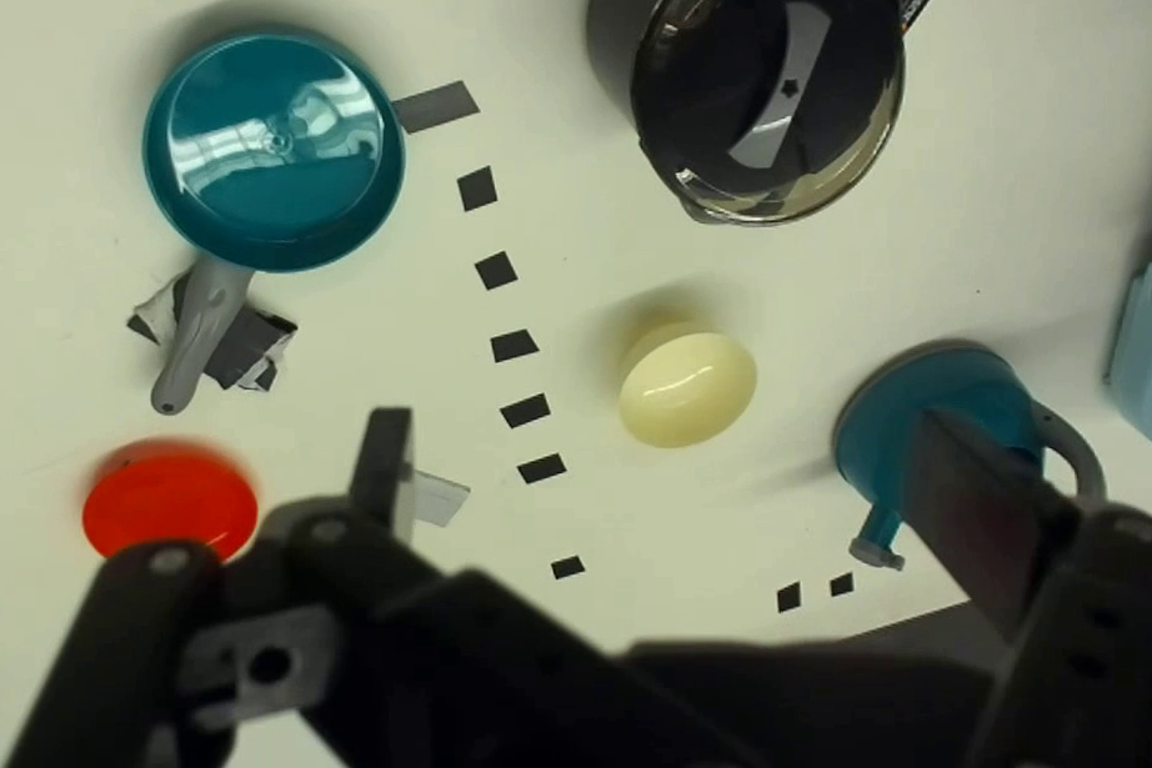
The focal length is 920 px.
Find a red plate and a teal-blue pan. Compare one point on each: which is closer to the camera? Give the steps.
Red plate: pixel (169, 498), depth ≈ 51.7 cm
Teal-blue pan: pixel (275, 149), depth ≈ 42.4 cm
Comparison: 42.4 < 51.7
Closer to the camera: teal-blue pan
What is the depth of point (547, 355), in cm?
52.4
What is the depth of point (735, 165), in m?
0.37
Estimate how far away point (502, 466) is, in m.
0.56
